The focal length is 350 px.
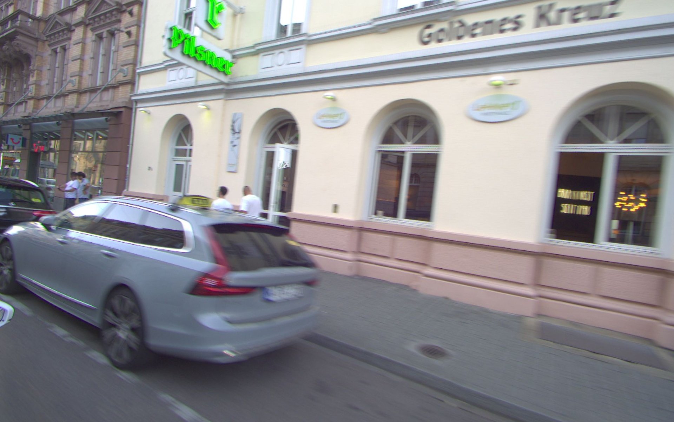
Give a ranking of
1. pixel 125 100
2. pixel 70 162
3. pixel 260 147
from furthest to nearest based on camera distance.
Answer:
pixel 70 162 → pixel 125 100 → pixel 260 147

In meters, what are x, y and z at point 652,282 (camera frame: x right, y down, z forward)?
(4.81, 0.92, 5.30)

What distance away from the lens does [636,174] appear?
12.4 metres

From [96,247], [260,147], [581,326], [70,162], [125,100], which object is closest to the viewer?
[96,247]

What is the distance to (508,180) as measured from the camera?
6156 millimetres

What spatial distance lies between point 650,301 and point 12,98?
27.6 m

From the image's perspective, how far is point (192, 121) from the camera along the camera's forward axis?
1069cm

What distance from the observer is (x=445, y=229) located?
6.70 meters

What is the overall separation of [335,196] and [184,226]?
5090mm

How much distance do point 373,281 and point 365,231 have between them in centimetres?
118

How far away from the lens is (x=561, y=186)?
10.8 meters

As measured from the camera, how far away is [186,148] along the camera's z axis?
11.5m

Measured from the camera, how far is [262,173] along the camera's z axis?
32.3 ft

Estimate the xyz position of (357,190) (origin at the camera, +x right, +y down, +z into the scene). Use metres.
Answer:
(0.42, -0.64, 7.78)

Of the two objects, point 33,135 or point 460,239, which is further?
point 33,135

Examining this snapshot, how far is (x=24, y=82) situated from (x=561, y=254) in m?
24.6

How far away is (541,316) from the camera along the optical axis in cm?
587

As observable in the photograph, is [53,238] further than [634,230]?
No

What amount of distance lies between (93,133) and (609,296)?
16752 mm

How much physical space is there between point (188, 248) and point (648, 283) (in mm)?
6535

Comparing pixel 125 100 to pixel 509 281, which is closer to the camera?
pixel 509 281

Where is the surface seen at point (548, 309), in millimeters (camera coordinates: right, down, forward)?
(3599, 1474, 5940)

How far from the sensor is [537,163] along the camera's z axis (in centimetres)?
591
